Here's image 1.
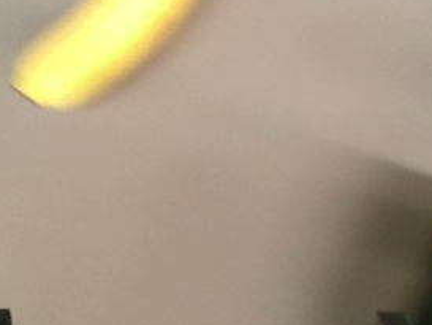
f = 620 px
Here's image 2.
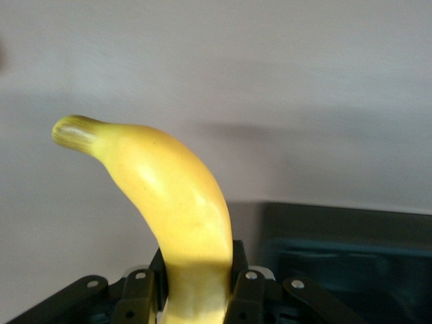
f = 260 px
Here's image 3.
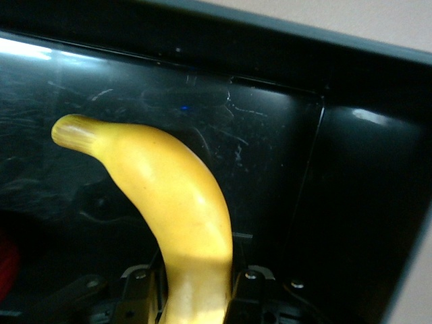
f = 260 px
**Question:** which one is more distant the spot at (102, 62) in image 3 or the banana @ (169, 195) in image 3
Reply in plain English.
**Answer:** Between the spot at (102, 62) in image 3 and the banana @ (169, 195) in image 3, the greater distance from the camera belongs to the spot at (102, 62) in image 3.

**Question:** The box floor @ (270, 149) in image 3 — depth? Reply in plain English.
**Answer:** The box floor @ (270, 149) in image 3 sits 7.6 inches from the camera.

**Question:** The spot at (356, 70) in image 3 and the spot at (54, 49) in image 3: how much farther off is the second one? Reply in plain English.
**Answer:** Seen from the camera, the spot at (54, 49) in image 3 lies further off than the spot at (356, 70) in image 3 by about 2.3 inches.

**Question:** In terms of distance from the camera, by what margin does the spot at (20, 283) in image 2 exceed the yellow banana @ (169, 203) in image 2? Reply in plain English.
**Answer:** The extra depth of the spot at (20, 283) in image 2 over the yellow banana @ (169, 203) in image 2 is 9.0 inches.

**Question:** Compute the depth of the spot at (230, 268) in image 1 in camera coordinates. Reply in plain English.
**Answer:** From where the picture was taken, the spot at (230, 268) in image 1 is about 16.8 inches away.

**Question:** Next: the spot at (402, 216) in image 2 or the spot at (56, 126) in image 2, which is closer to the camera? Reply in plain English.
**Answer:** Comparing how far the spot at (402, 216) in image 2 and the spot at (56, 126) in image 2 are from the camera, the nearer is the spot at (56, 126) in image 2.

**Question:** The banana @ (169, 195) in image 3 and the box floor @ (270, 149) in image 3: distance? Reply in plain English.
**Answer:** A string stretched from the banana @ (169, 195) in image 3 to the box floor @ (270, 149) in image 3 would measure 4.1 inches.

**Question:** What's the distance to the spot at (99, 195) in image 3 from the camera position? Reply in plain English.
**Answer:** The estimated depth of the spot at (99, 195) in image 3 from the camera is 7.6 inches.

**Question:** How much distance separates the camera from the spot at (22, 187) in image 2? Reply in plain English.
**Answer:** The camera sees the spot at (22, 187) in image 2 at a depth of 11.9 inches.

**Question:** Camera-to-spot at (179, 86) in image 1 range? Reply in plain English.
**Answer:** The range from the camera to the spot at (179, 86) in image 1 is 15.3 inches.

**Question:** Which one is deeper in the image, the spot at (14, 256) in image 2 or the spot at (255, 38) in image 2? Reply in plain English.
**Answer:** Between the spot at (255, 38) in image 2 and the spot at (14, 256) in image 2, the one lying at greater depth is the spot at (14, 256) in image 2.

